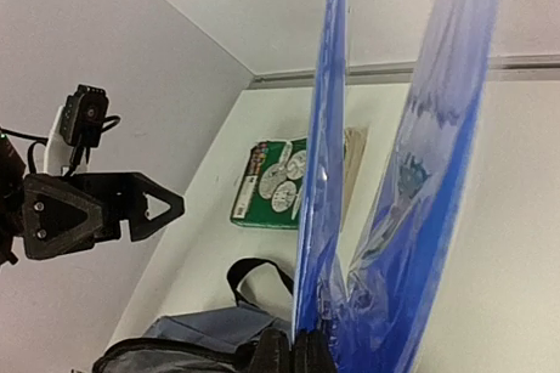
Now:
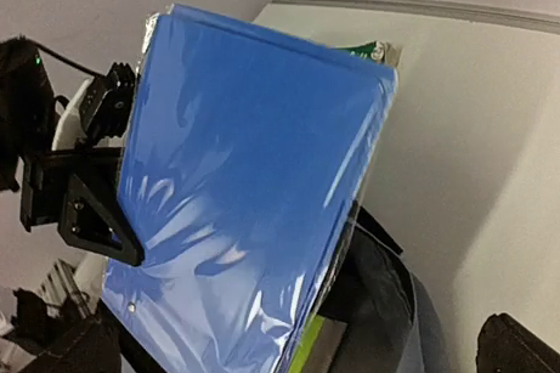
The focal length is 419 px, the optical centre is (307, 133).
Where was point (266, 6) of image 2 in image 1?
[241, 94]
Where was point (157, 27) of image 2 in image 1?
moved
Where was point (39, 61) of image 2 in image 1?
moved
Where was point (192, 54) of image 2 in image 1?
moved
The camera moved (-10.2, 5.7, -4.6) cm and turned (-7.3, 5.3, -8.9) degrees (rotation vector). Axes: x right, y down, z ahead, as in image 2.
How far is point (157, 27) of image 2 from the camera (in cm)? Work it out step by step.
In image 1: it moved, so can't triangulate
Estimated depth ≈ 24.6 cm
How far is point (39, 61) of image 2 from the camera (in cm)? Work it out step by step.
In image 1: it moved, so can't triangulate
Estimated depth ≈ 29.1 cm
